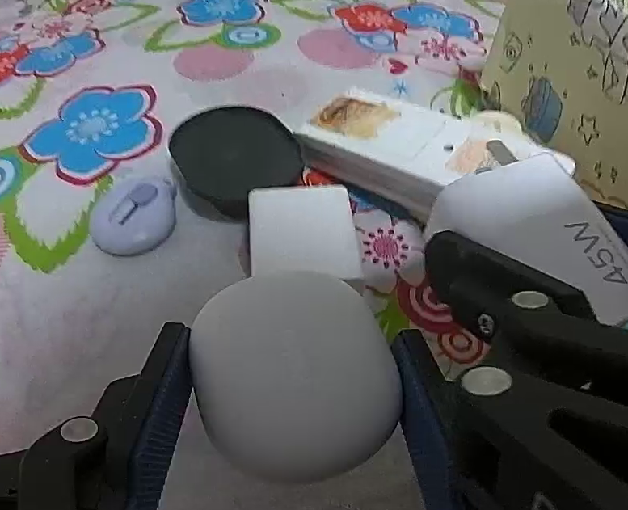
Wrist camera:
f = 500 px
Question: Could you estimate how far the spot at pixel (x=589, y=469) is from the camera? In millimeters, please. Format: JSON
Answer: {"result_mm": 48}

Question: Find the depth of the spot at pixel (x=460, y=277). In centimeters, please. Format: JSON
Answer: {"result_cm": 11.4}

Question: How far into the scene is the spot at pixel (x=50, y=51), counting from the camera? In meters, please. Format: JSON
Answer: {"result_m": 0.322}

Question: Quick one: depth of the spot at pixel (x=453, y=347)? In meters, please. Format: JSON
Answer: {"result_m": 0.176}

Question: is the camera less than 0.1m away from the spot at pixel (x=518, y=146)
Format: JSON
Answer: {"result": false}

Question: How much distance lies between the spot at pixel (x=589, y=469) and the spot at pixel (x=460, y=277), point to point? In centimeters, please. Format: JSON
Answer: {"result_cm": 6.9}

